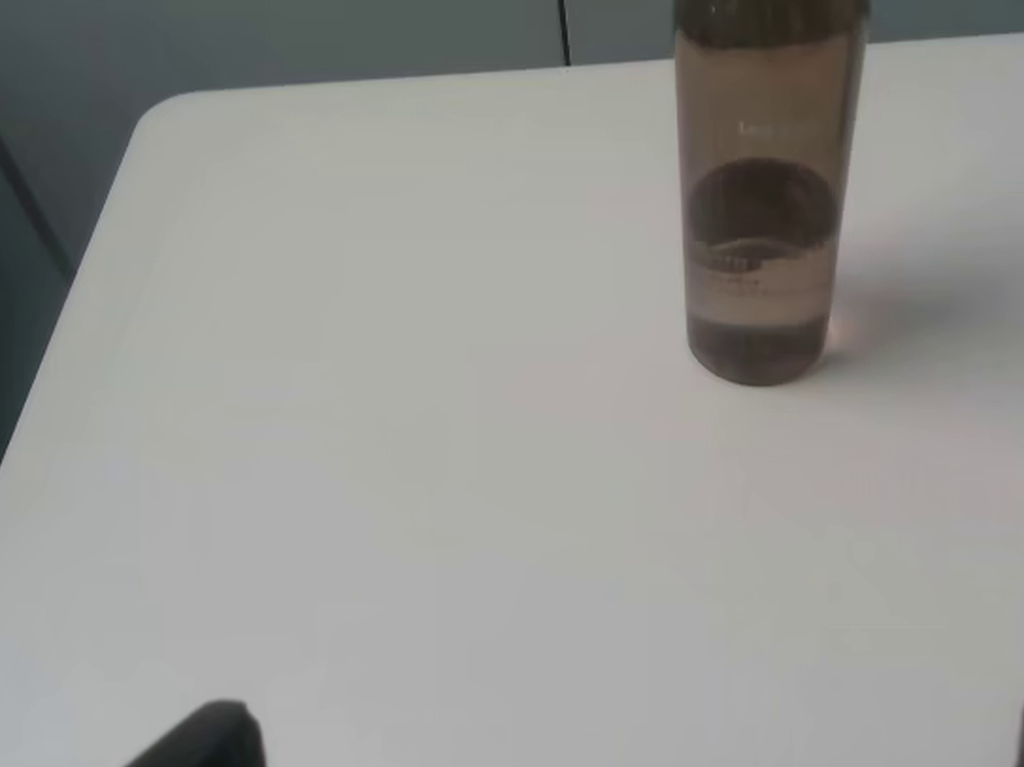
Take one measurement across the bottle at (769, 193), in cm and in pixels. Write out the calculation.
True size ≈ 5.9 cm
Edges: (683, 193), (843, 193)
Size in pixels = 843 - 683 = 160 px
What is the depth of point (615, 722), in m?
0.394
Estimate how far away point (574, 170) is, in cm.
59.1
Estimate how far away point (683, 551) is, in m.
0.437
